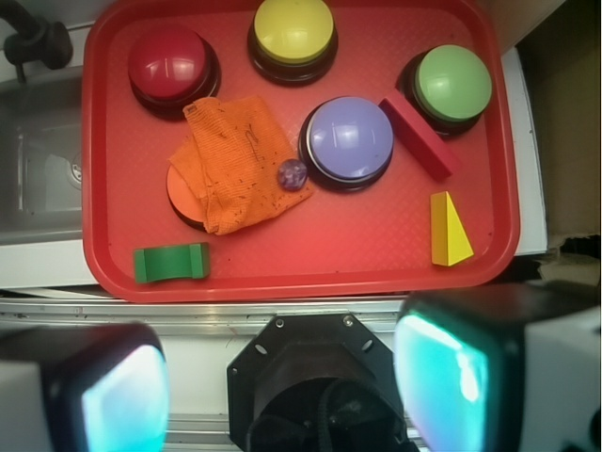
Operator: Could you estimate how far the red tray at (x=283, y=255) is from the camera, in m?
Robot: 0.286 m
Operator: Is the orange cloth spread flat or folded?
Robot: Folded and rumpled
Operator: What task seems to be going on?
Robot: A gripper seems to be about to handle or sort the objects on a red tray.
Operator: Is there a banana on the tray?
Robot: No, there is no banana on the tray.
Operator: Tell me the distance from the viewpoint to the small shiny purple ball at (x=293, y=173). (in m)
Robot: 0.259 m
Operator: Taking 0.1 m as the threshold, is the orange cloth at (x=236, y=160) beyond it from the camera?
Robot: Yes
